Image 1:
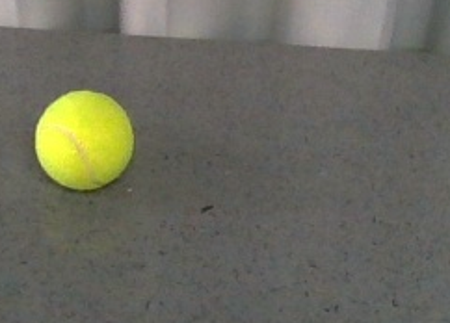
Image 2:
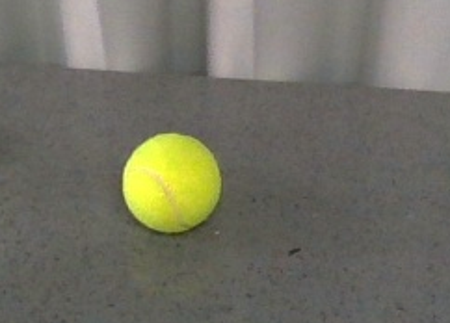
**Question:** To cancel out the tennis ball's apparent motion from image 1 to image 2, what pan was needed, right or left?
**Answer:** right

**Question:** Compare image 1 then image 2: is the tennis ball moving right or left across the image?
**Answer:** right

